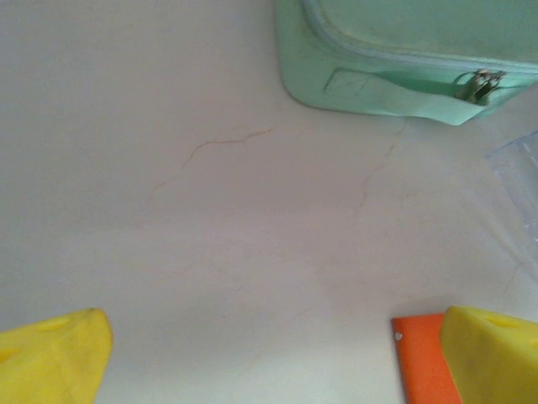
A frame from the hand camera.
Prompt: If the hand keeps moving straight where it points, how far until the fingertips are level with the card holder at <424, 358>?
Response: ~0.114 metres.

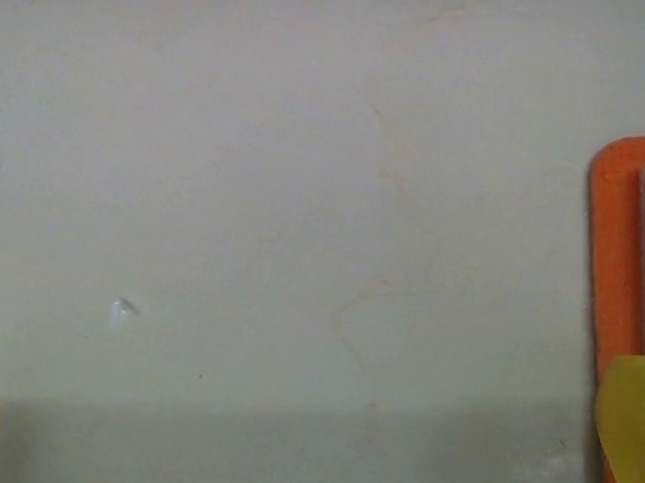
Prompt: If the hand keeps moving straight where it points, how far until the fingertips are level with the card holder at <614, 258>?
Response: ~0.025 metres.

